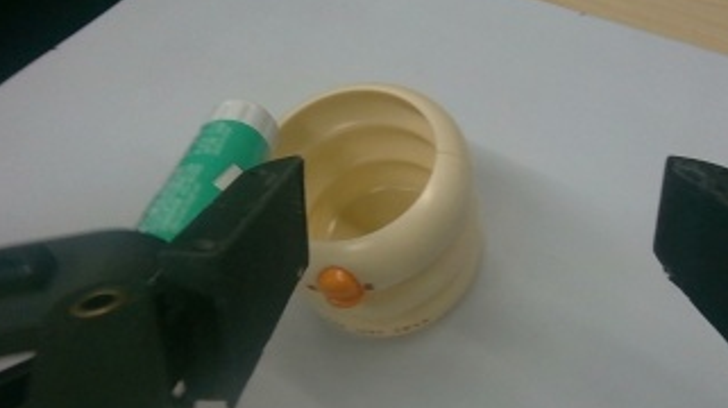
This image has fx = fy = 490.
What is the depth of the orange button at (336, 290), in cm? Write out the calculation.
True size ~ 1.5 cm
Opposite edges: (327, 300), (353, 274)
Size in pixels = sqrt((353 - 327)**2 + (300 - 274)**2) = 37 px
Depth = focal length * true size / size in pixels = 490 * 1.5 / 37 = 19.9 cm
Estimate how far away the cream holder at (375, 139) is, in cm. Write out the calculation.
True size ~ 12.2 cm
Opposite edges: (358, 87), (407, 331)
Size in pixels = sqrt((407 - 358)**2 + (331 - 87)**2) = 249 px
Depth = focal length * true size / size in pixels = 490 * 12.2 / 249 = 24.0 cm
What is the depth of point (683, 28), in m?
0.387
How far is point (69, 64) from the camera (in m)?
0.434
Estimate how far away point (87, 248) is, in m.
0.081
